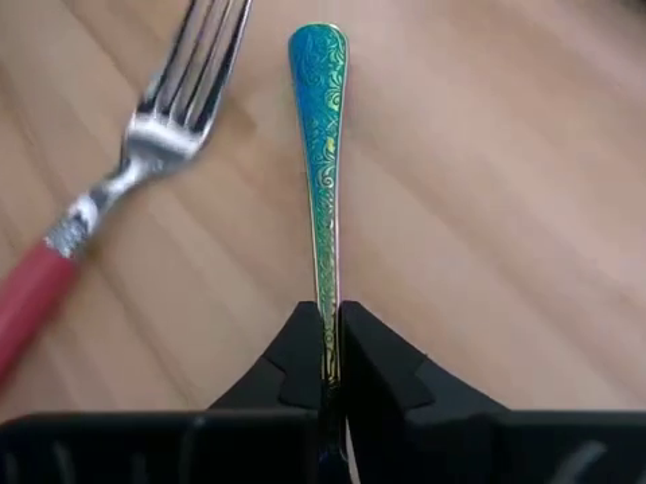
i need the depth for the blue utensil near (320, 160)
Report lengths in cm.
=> Close to 12.9 centimetres.
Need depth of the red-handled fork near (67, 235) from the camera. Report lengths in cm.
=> It's 12.2 centimetres away.
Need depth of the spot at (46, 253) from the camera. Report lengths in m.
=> Its depth is about 0.118 metres.
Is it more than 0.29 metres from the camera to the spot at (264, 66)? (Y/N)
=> N.
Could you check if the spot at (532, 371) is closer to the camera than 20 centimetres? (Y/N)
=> Y.
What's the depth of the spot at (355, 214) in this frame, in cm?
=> Close to 13.9 centimetres.
